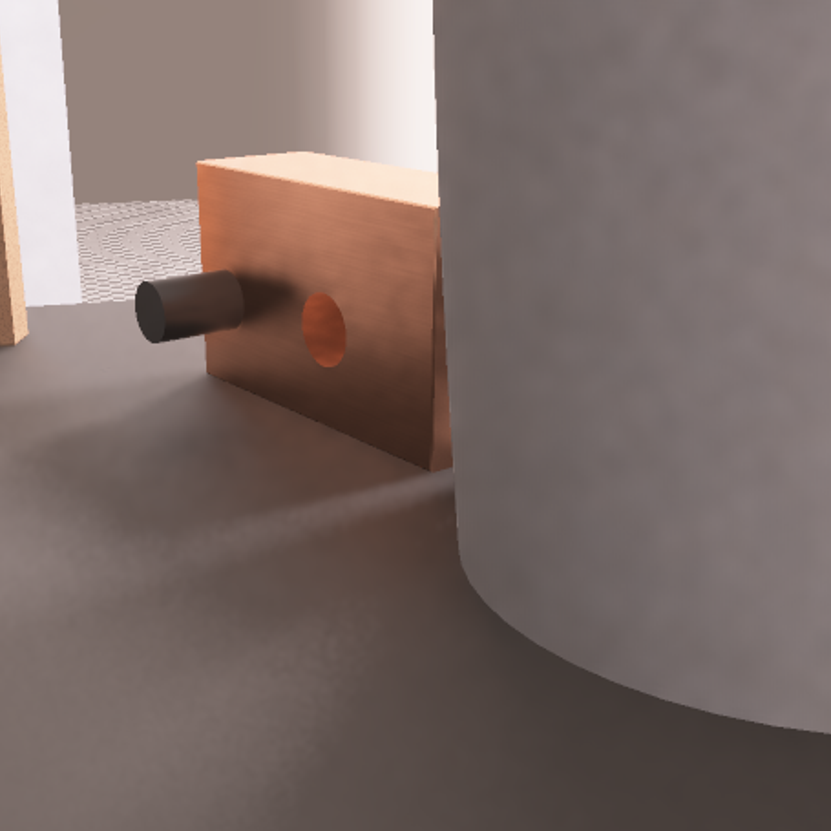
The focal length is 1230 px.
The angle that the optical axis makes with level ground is 19 deg.
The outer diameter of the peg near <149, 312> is 2 cm.
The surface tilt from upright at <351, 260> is 0 deg.
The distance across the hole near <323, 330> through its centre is 2 cm.
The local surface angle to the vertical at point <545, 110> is 3 deg.
